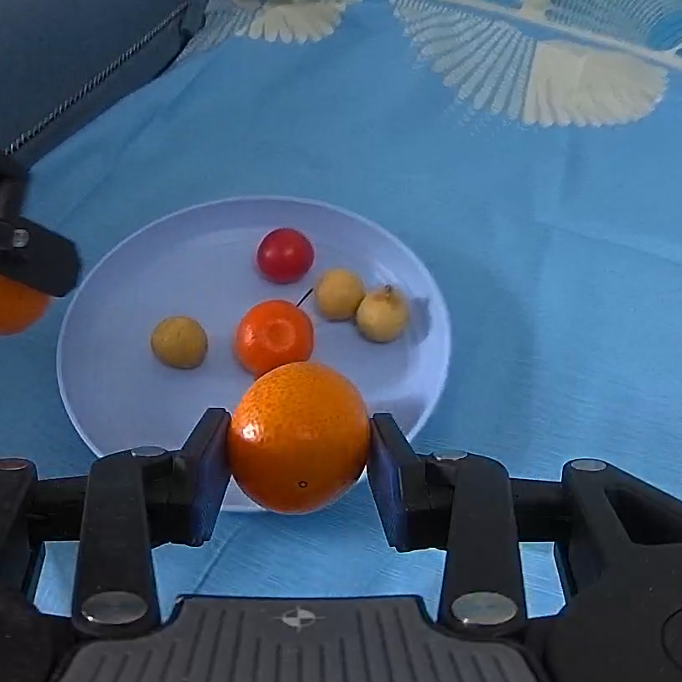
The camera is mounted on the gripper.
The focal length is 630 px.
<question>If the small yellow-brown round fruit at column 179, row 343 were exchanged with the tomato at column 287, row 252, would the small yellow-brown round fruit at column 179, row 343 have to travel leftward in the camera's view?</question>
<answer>no</answer>
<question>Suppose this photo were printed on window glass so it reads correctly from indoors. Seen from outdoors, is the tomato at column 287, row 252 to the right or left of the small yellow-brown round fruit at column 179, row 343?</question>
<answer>left</answer>
